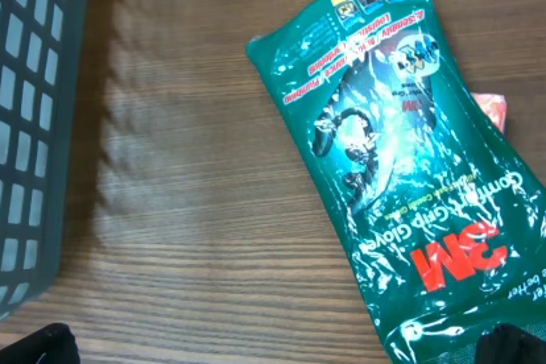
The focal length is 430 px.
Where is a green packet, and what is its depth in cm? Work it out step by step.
Location: (470, 259)
Edges: (345, 247), (507, 145)
Span in pixels = √((507 - 345)² + (247 - 145)²) = 191 px
Physical span ≈ 12.5 cm
Depth = focal length × physical span / span in pixels = 430 × 12.5 / 191 = 28.1 cm
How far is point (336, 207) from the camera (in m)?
0.313
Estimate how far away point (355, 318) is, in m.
0.318
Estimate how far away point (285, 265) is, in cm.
33.1
